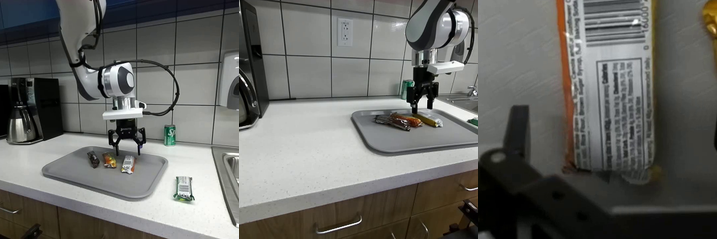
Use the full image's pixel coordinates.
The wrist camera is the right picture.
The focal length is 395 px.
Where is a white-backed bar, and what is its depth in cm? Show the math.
Position in the image: (609, 61)
Edges: (561, 51), (653, 51)
Apparent size = 653 − 561 = 92 px
Real size ≈ 3.9 cm
Depth = focal length × real size ÷ apparent size = 395 × 3.9 ÷ 92 = 16.7 cm
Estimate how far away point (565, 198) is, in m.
0.090
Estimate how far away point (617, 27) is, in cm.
16.2
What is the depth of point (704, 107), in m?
0.195
